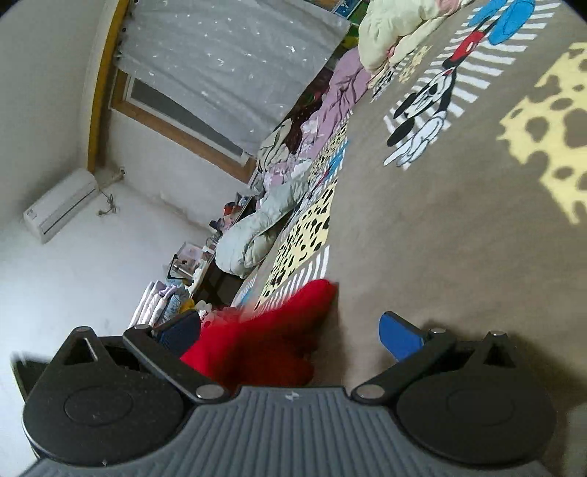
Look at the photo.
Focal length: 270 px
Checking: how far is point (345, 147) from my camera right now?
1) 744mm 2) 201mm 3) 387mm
1) 744mm
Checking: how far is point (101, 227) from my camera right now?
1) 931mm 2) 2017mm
2) 2017mm
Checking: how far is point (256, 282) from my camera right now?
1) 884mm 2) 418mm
1) 884mm
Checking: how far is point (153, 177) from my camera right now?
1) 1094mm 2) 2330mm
2) 2330mm
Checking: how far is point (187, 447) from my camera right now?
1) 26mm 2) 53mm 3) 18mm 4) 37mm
4) 37mm
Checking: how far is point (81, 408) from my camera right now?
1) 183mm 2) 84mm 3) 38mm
3) 38mm
